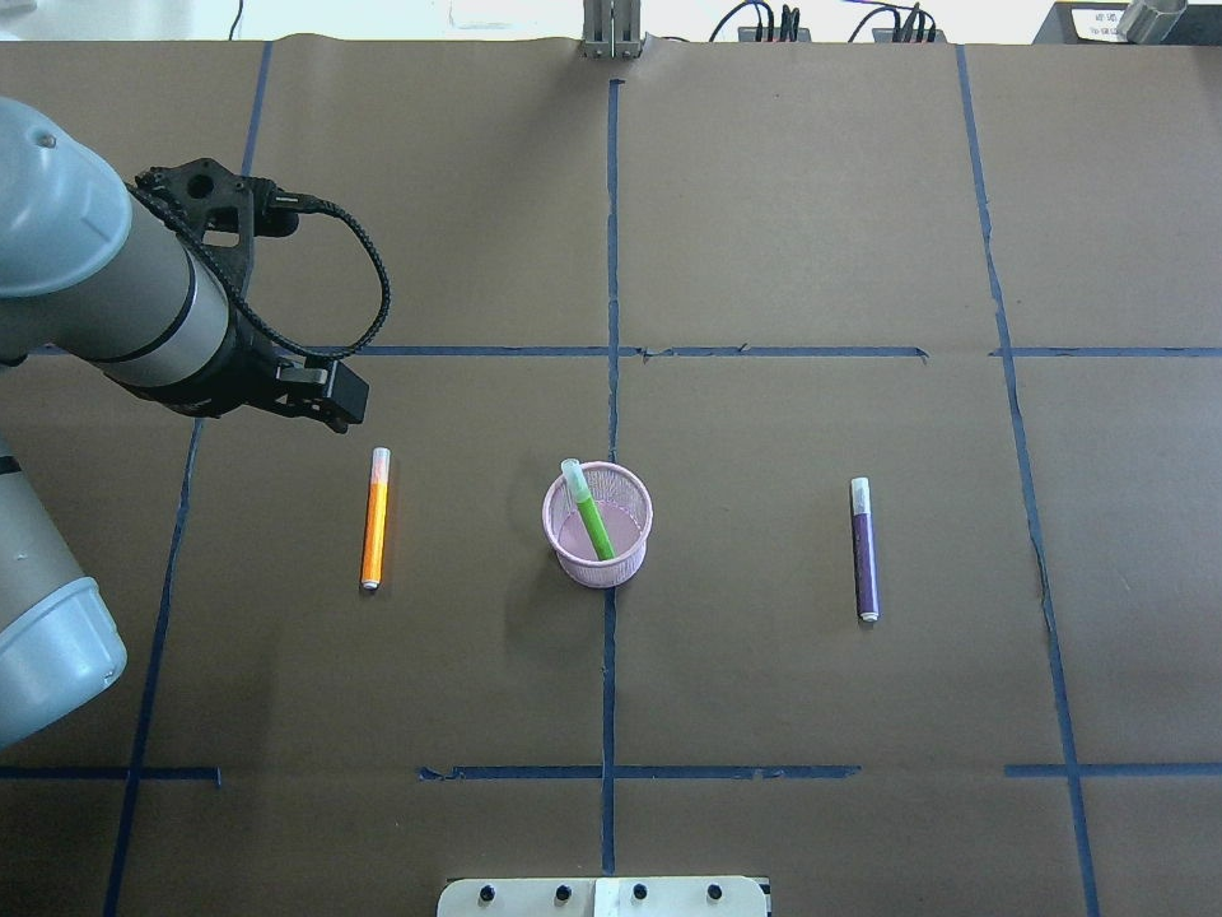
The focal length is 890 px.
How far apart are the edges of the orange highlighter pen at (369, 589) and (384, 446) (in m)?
0.137
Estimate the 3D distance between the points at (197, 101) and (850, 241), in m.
0.745
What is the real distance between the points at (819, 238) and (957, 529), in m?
0.338
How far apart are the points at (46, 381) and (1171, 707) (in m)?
1.100
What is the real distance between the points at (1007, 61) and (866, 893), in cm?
90.3
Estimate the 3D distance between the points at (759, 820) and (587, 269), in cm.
55.5
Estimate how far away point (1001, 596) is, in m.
0.815
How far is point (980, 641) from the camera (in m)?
0.797
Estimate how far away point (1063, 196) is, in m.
0.969
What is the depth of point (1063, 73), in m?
1.026
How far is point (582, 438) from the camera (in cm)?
86.5
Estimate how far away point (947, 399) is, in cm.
88.6
